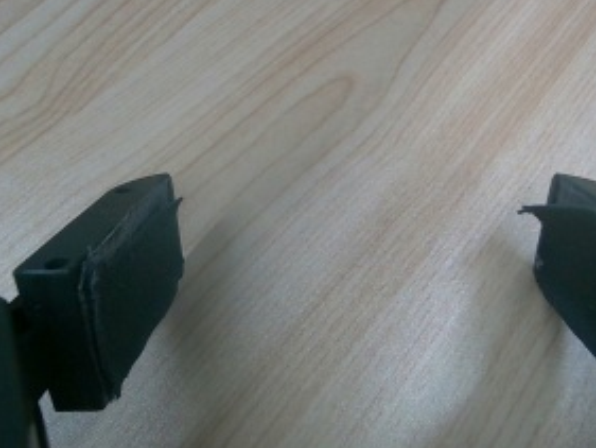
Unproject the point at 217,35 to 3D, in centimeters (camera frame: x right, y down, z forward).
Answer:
(-2.3, -5.4, 13.1)

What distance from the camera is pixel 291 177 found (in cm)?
11.4

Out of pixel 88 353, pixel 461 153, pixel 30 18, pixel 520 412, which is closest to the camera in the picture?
pixel 88 353

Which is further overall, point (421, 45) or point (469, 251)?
point (421, 45)

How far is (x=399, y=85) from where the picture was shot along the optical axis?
122 mm

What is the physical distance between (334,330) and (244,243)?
2.8cm

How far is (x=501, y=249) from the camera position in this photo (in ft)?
0.343

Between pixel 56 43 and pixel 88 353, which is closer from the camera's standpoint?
pixel 88 353

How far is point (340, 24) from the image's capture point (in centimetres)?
13.1

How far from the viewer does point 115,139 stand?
0.392 feet

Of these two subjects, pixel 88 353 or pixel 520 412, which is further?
pixel 520 412

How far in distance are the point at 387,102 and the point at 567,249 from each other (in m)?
0.059

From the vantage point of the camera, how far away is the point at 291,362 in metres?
0.097

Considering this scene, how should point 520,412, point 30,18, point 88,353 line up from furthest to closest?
1. point 30,18
2. point 520,412
3. point 88,353

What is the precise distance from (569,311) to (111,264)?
8.2 cm

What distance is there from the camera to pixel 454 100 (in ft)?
0.394

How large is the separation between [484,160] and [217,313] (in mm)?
75

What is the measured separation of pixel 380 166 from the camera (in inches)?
4.47

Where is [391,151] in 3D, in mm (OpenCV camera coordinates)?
(24, -18, 115)

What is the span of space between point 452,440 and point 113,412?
2.70 inches

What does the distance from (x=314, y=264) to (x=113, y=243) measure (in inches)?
1.82

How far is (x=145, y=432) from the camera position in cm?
9.4

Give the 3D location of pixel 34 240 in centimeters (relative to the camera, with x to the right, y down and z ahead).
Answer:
(-6.1, 0.4, 11.0)
